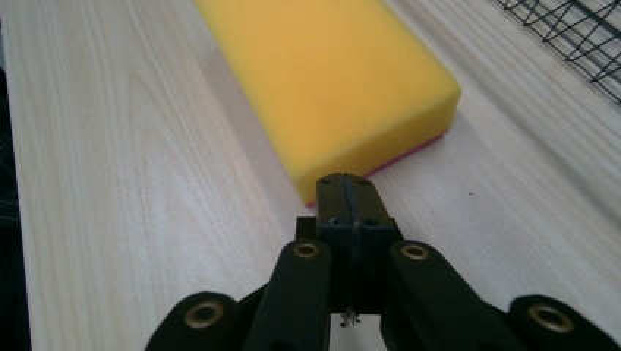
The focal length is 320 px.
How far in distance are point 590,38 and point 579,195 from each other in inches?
3.03

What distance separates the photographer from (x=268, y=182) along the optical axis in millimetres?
138

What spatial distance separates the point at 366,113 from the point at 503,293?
7.9 cm

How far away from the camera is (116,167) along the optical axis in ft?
0.50

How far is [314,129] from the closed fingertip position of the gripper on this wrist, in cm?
2.4

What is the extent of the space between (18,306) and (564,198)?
25.6 cm

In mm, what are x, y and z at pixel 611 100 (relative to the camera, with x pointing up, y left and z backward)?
(31, -124, -130)

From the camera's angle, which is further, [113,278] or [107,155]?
[107,155]

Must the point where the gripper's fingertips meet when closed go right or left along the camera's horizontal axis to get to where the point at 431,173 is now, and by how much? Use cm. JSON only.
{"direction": "right", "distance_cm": 4.0}

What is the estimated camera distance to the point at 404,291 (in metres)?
0.06

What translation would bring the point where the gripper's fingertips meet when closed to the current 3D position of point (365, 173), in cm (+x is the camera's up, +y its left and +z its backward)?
(0.7, -1.3, -1.6)

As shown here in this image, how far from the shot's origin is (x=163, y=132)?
0.515ft

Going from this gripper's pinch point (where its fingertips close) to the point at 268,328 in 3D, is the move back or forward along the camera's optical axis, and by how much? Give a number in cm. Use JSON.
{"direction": "back", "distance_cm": 6.3}

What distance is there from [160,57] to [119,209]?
8.8 centimetres

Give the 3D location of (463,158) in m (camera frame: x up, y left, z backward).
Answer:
(0.007, -0.063, -0.130)

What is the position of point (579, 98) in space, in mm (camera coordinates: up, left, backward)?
(32, -113, -132)

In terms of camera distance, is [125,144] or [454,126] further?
[125,144]

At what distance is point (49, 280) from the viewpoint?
136 mm

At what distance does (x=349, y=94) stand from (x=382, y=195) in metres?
0.04

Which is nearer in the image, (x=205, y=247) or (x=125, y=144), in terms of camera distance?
(x=205, y=247)

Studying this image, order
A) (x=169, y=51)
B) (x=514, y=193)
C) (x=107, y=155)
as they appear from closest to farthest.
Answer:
(x=514, y=193) < (x=107, y=155) < (x=169, y=51)

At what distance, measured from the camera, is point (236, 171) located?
143 mm

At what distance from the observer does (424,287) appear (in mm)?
58

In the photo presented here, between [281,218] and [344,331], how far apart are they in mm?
52

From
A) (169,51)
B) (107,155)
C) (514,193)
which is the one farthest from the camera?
(169,51)

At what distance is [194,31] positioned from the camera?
0.593 feet

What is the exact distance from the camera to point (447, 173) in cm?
12.8
